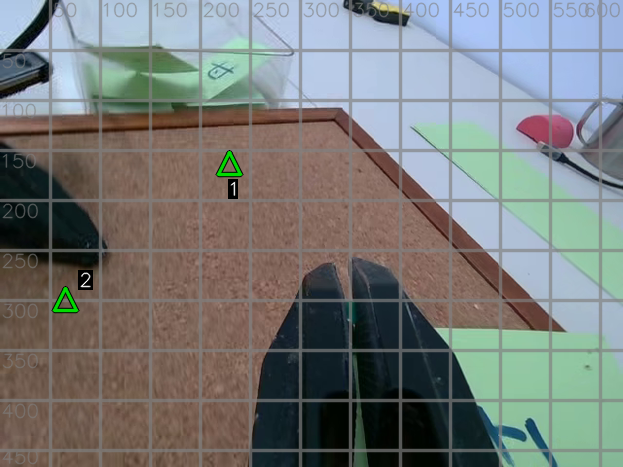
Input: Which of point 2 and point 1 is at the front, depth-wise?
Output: Point 2
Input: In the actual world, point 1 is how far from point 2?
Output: 4.9 inches
